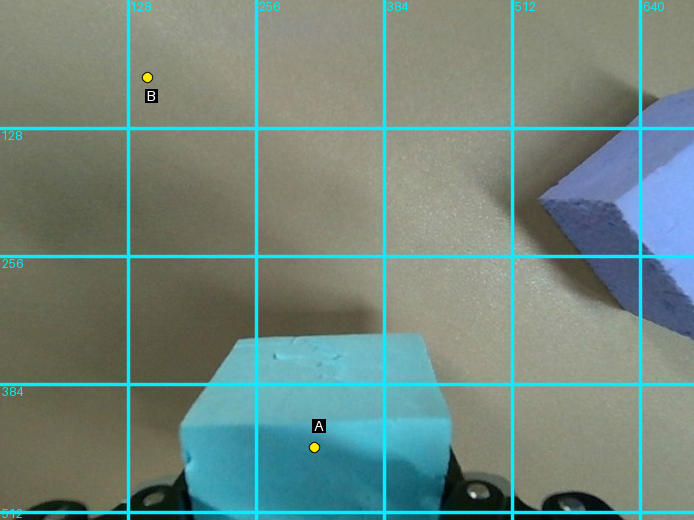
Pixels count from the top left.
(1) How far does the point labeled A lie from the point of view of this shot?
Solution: roughly 10.9 cm
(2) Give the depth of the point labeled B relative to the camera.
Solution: roughly 18.4 cm
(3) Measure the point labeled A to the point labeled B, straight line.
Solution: roughly 14.8 cm
